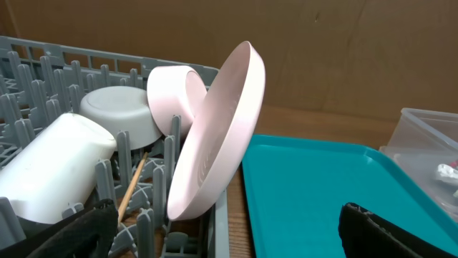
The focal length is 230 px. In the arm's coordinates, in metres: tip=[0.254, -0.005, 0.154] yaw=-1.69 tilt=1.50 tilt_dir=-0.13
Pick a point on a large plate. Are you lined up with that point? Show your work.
Large plate: at (214, 136)
Going straight down, the gripper lands: below the image
Error right in the image ~ -0.006 m
Error up in the image ~ 0.171 m
Image right, in the arm's axes = (cos(yaw), sin(yaw)) = (cos(-1.69), sin(-1.69)) = (-0.119, -0.993)
Image up, in the arm's axes = (-sin(yaw), cos(yaw)) = (0.993, -0.119)
Move = error right * image right + error up * image up = -0.006 * (-0.119, -0.993) + 0.171 * (0.993, -0.119) = (0.171, -0.014) m
Target = tip + move = (0.254, -0.005) + (0.171, -0.014) = (0.425, -0.019) m
Distance to move = sqrt(0.171**2 + (-0.014)**2) = 0.172 m
Lined up (within 0.02 m)? 0.172 >= 0.02, so no
